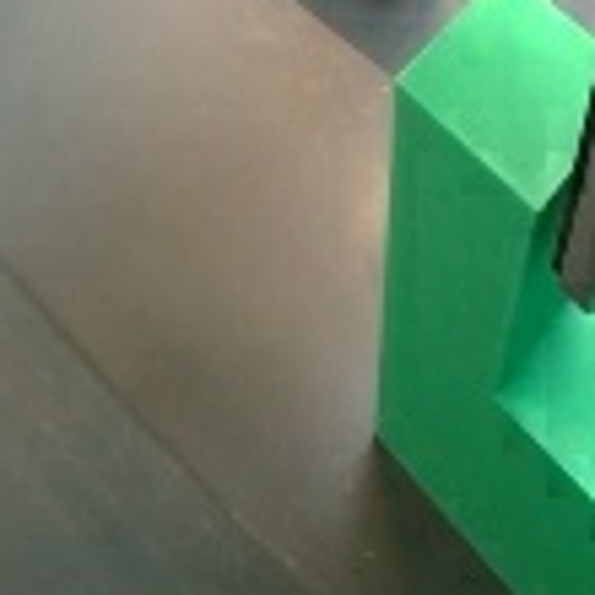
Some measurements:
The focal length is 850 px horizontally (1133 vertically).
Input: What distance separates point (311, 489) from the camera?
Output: around 21.7 cm
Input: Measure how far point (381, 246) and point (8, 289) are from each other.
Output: around 10.3 cm
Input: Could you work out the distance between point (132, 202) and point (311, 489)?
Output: around 8.8 cm
